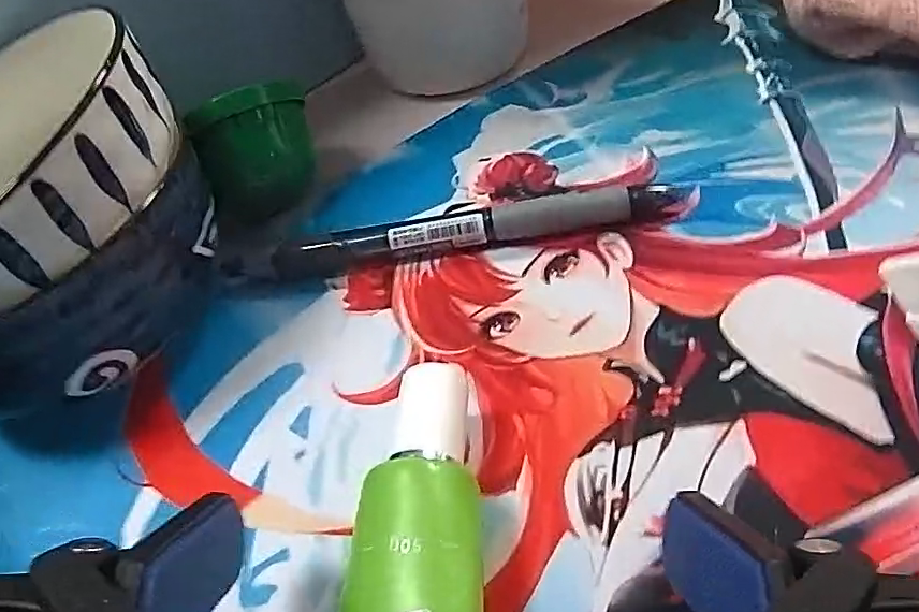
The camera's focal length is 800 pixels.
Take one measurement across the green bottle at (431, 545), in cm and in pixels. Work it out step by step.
Real span: about 2.6 cm
Endpoints: (351, 541), (481, 548)
Span in the image = sqrt((481 - 351)^2 + (548 - 541)^2) = 130 px
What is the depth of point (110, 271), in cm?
18.9
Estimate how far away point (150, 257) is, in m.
0.201
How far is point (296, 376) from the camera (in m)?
0.214
